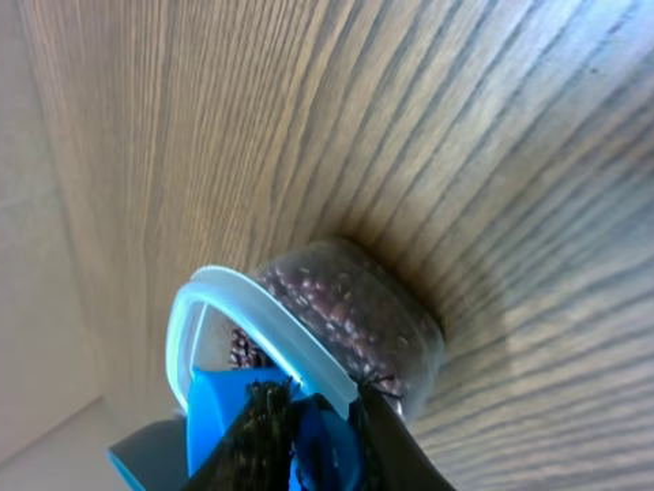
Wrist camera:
direct distance the spot at pixel 606,19–the spot at pixel 4,360 (cm) = 83.5
lens-to-spot at pixel 606,19 distance (cm) = 10.6
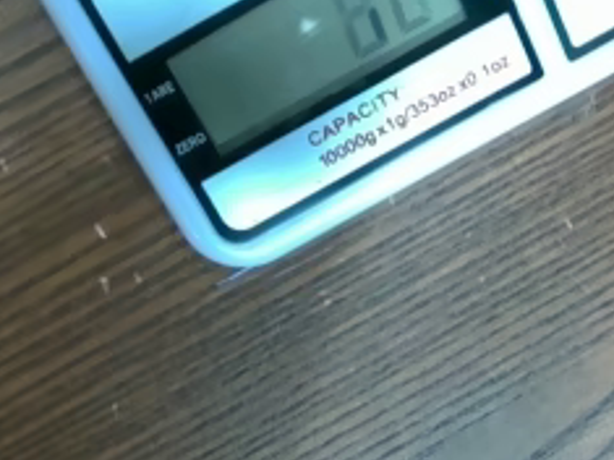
direct distance the spot at pixel 377,328–the spot at pixel 393,32 (cm) = 6.3
lens-to-spot at pixel 398,236 distance (cm) = 17.9
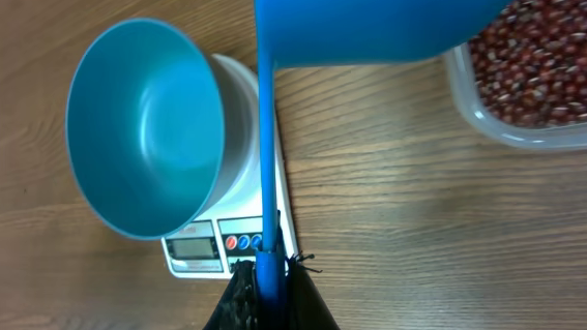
direct distance the spot at pixel 558,76–the spot at pixel 37,16 (cm) = 59.0
lens-to-spot at pixel 307,281 distance (cm) = 7.9
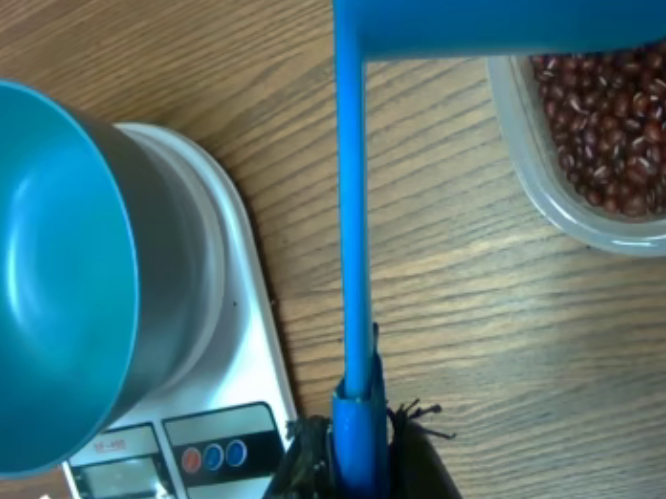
direct distance the spot at pixel 251,488–the spot at pixel 431,339 (cm) = 12.1
lens-to-spot at pixel 251,488 distance (cm) = 32.5
